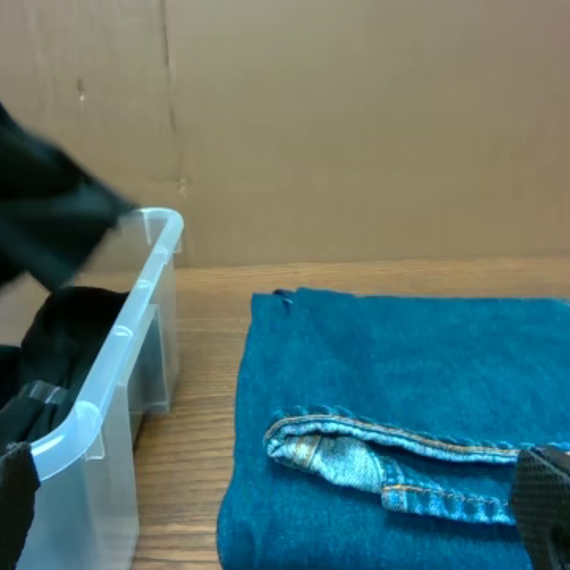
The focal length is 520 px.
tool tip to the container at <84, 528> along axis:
0.079 m
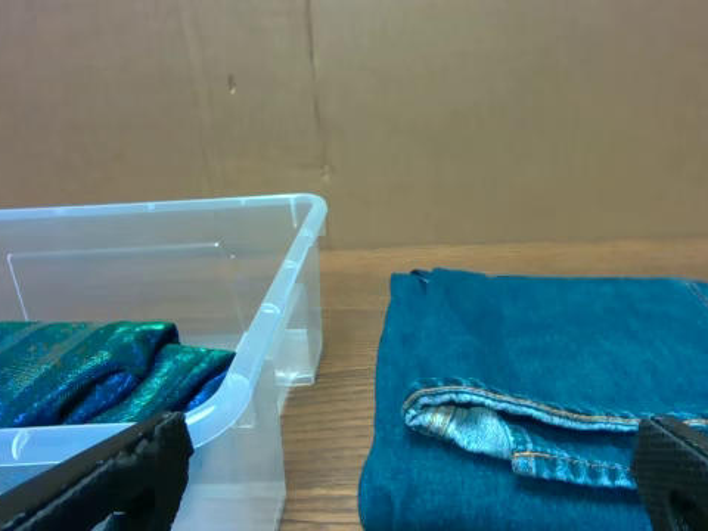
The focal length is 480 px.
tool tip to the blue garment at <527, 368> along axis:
0.196 m
